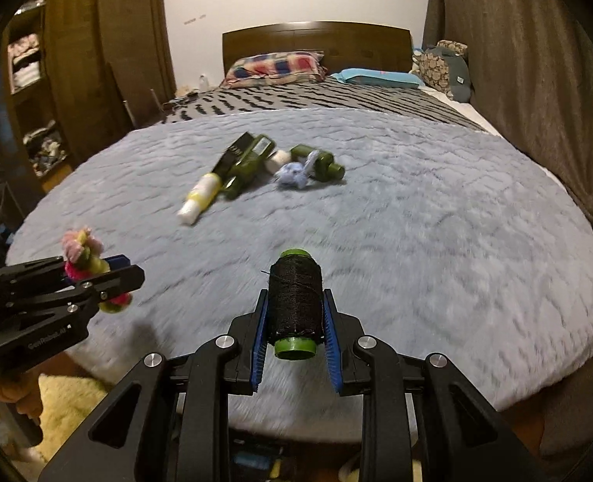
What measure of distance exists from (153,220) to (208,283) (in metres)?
0.160

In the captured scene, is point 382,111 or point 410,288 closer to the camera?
point 410,288

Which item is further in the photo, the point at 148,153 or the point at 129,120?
the point at 129,120

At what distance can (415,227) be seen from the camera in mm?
234

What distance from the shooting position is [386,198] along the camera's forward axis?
275 millimetres

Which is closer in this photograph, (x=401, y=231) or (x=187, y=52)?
(x=401, y=231)

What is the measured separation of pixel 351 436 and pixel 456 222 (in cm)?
25.0

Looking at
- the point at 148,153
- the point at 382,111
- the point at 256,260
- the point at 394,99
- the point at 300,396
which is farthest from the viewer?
the point at 394,99

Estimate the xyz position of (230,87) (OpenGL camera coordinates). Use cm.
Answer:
(-42.7, 99.8, -127.8)

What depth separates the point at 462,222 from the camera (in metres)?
0.242

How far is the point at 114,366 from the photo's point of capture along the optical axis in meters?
0.155

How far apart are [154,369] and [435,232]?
0.869ft

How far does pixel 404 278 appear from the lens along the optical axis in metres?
0.191

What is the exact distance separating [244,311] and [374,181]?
0.778 feet

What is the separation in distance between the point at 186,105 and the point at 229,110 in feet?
1.516

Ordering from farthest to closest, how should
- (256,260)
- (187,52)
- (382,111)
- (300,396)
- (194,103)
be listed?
(187,52) → (194,103) → (382,111) → (256,260) → (300,396)

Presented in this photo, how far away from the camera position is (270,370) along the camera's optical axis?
159 millimetres

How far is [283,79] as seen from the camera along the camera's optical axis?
122.8 cm

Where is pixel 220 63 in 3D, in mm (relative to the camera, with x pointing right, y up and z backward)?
(-613, 1454, -1485)

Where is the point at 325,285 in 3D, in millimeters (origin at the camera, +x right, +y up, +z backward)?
(24, -36, -194)

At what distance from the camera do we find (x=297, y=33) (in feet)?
4.187

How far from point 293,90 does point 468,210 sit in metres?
1.109

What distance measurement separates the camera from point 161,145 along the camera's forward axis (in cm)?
52.6
